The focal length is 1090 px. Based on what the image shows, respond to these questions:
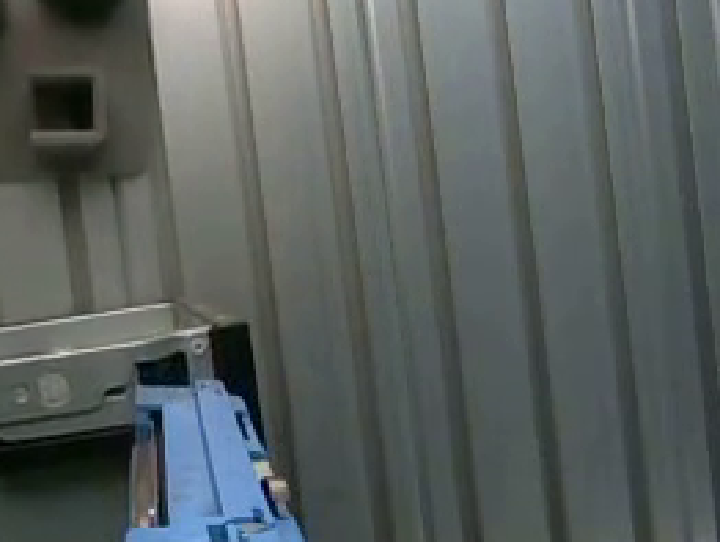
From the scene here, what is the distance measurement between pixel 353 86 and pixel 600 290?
5.70 inches

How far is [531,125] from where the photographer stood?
508 millimetres

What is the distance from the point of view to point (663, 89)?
0.523 m

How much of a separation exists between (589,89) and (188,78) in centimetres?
18.1

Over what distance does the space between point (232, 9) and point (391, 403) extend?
188 mm

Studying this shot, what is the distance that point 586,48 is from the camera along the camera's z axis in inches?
20.26

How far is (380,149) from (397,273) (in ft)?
0.182

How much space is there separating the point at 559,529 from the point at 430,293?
0.404 ft

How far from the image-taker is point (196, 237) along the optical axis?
473mm

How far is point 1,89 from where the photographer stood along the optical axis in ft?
1.461

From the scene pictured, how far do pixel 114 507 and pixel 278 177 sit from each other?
0.674 ft

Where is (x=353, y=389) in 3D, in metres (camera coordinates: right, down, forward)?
(-0.004, 0.052, 0.491)

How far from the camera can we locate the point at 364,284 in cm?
49.2

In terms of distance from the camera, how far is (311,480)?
0.486 meters

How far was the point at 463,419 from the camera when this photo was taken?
50.3cm

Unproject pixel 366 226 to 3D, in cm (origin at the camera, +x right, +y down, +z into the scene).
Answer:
(0.2, -1.9, 49.2)

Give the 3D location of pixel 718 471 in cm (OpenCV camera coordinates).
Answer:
(16.0, 9.2, 53.3)

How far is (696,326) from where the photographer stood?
0.528m
